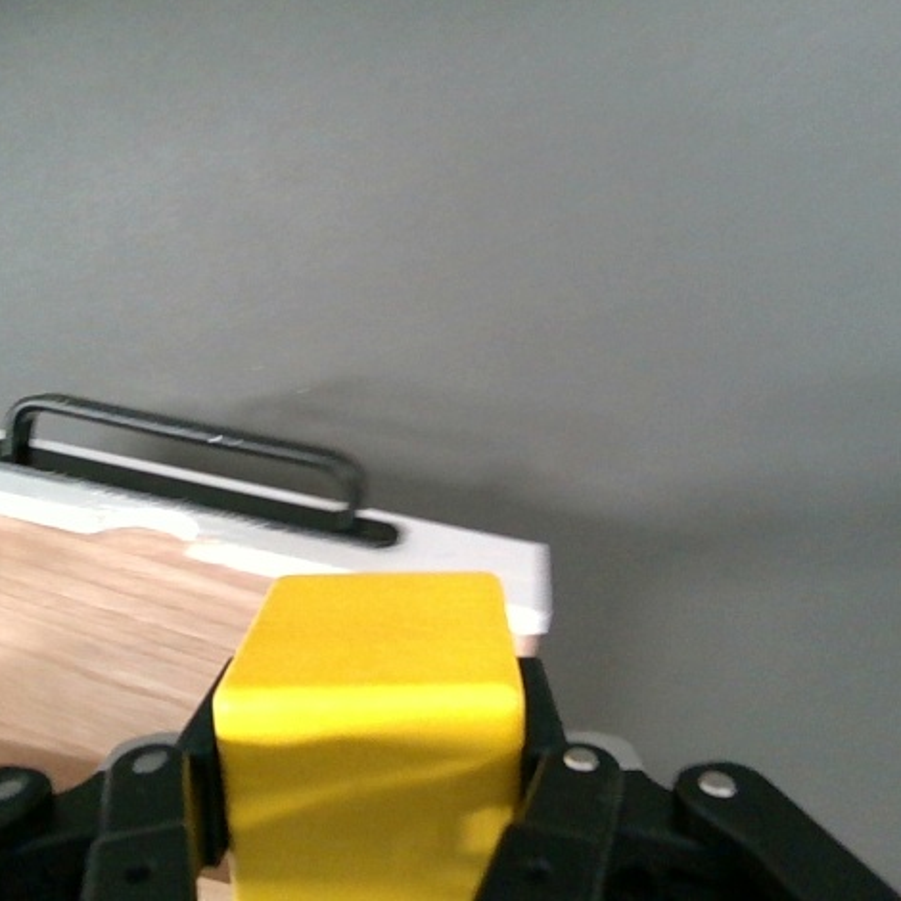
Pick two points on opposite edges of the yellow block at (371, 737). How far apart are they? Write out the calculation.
True size ~ 4.9 cm
Edge pixels: (217, 737), (522, 737)
Apparent size = 522 - 217 = 305 px
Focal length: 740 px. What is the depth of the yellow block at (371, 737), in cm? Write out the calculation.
Depth = focal length * true size / apparent size = 740 * 4.9 / 305 = 11.9 cm
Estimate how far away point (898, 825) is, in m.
0.478
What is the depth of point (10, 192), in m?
0.449
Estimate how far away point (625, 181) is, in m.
0.405
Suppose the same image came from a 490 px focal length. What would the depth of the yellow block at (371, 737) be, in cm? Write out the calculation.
Depth = focal length * true size / apparent size = 490 * 4.9 / 305 = 7.9 cm
